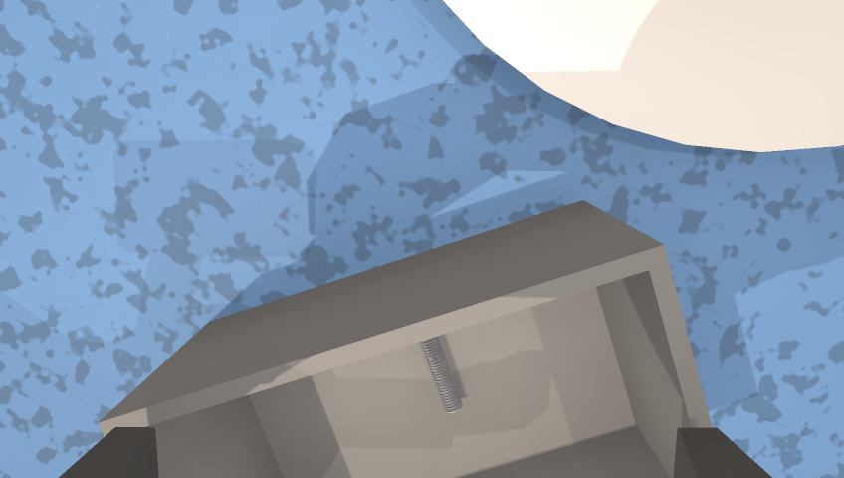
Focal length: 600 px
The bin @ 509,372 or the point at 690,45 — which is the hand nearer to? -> bin @ 509,372
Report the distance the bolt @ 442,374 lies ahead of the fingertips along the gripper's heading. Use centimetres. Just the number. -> 6.3
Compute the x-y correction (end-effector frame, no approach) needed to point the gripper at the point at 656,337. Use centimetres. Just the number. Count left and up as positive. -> [-5.3, 2.0]
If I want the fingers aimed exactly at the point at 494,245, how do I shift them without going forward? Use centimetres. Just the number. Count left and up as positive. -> [-2.1, 3.4]
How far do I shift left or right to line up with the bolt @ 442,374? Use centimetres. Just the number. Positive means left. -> -0.8
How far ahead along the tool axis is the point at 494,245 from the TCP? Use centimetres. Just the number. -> 5.0
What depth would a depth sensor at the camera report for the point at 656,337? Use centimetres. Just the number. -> 13.2
